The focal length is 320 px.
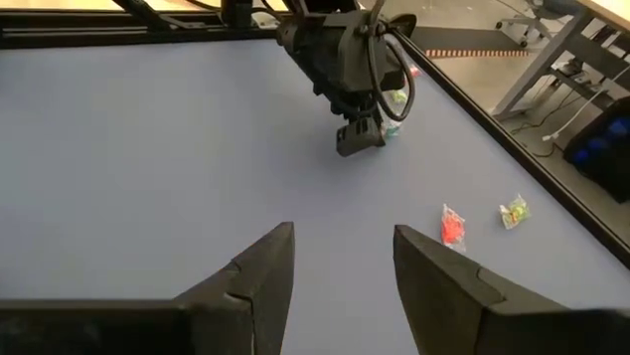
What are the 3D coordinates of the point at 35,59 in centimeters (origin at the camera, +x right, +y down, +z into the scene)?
(-38.9, -16.5, 44.9)

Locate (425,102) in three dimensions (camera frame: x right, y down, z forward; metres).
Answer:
(0.215, -0.145, 0.624)

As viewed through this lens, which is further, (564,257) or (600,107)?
(600,107)

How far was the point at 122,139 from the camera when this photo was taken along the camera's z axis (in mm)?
401

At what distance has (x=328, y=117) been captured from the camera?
522mm

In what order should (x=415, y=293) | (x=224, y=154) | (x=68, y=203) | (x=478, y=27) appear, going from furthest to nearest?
1. (x=478, y=27)
2. (x=224, y=154)
3. (x=68, y=203)
4. (x=415, y=293)

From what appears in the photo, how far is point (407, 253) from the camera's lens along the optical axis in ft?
0.300

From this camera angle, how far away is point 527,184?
1.777 ft

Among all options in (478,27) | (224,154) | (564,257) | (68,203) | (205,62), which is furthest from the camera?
(478,27)

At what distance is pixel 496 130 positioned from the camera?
60.3 centimetres

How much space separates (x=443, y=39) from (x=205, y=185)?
10.430ft

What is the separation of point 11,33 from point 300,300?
53.4 centimetres

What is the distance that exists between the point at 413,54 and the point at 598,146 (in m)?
2.139

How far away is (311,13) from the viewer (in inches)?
13.73

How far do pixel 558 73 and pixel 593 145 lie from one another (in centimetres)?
66.3

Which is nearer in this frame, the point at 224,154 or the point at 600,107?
the point at 224,154

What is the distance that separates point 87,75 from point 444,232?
54.0 centimetres

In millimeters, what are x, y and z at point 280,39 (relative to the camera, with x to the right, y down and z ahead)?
(-43, -175, 408)

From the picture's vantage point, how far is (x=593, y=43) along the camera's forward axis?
2.083 m

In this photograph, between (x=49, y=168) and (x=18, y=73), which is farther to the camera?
(x=18, y=73)

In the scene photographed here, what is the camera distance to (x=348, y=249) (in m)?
0.380

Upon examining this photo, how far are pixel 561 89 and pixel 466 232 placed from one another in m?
3.072

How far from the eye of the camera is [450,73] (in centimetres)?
259.9
